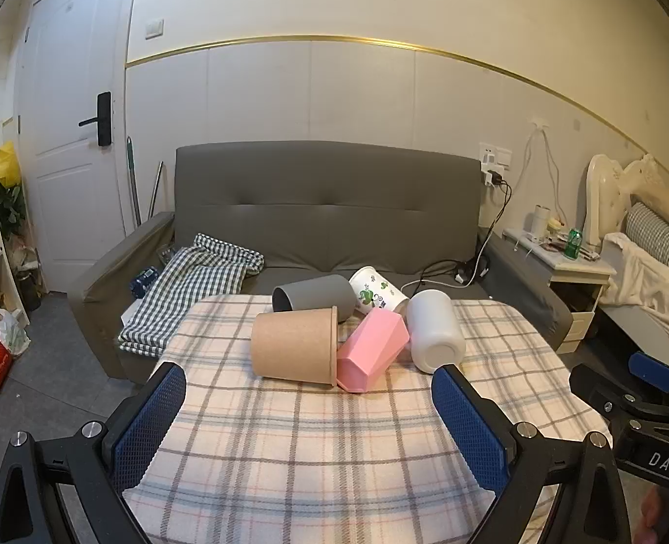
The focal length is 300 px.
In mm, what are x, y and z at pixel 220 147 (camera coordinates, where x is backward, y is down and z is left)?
(-957, -451, 399)

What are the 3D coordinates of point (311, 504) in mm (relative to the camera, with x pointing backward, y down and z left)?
(-194, 191, 14)

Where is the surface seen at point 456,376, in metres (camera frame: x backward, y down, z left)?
(-0.096, 0.036, -0.044)

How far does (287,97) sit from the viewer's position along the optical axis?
0.97m

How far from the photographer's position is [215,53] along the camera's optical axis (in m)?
0.87

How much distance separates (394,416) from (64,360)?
1341 mm

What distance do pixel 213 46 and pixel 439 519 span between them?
1389mm

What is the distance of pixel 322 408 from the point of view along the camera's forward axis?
296mm

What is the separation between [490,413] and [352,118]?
112.7cm

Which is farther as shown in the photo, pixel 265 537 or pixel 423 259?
pixel 423 259

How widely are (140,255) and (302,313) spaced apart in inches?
31.67

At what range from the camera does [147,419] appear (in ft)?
0.23

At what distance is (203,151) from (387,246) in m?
0.75

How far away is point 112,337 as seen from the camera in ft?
2.18

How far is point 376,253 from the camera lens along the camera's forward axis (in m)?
1.07

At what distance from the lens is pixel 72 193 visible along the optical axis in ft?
3.40

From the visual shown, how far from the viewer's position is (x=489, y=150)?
1.07m

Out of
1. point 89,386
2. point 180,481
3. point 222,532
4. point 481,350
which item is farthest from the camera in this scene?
point 89,386

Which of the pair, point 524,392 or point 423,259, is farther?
point 423,259

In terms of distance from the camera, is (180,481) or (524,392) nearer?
(180,481)

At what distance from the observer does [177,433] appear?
0.776ft

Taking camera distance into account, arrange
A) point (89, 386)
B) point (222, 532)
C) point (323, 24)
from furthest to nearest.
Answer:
point (323, 24) → point (89, 386) → point (222, 532)

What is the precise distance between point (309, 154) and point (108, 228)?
1022 millimetres
